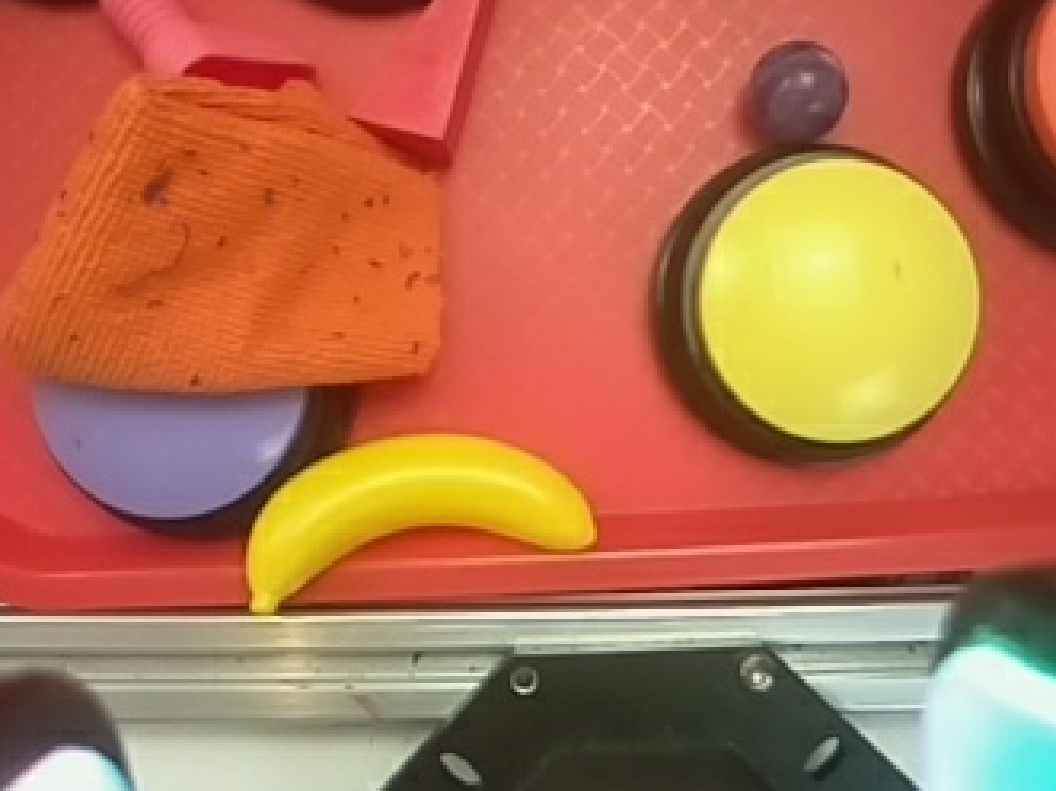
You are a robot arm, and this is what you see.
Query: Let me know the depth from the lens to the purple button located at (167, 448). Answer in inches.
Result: I'd say 10.2in.
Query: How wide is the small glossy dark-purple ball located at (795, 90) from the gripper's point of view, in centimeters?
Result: I'd say 2.6cm.
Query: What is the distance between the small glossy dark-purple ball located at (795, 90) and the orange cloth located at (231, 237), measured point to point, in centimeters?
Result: It comes to 14.5cm.
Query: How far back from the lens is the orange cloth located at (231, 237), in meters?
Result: I'd estimate 0.225m.
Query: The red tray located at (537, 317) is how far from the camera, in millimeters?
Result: Maybe 290mm.
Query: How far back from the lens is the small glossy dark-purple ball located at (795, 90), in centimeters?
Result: Close to 26.8cm.
